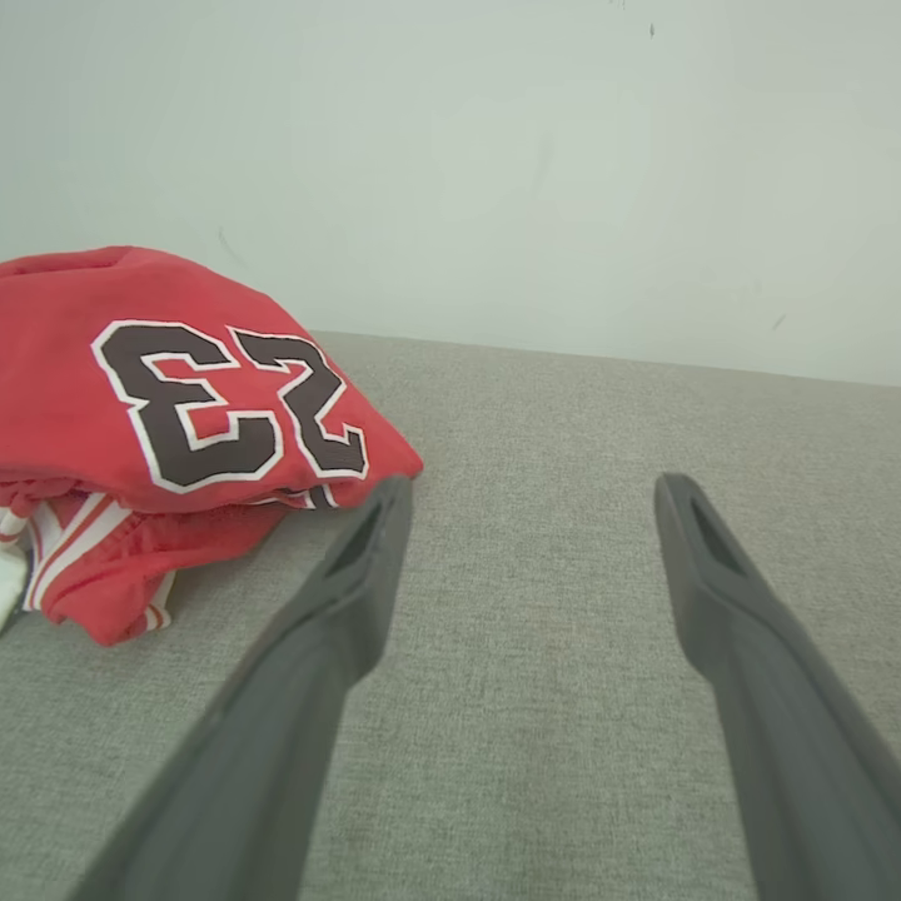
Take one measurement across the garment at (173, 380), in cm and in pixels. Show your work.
Real size ≈ 13.8 cm
Endpoints: (33, 549), (249, 289)
Size in pixels = √((249 - 33)² + (549 - 289)²) = 338 px
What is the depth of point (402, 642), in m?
0.23
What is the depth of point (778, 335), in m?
0.65
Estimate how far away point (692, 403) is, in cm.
40.4
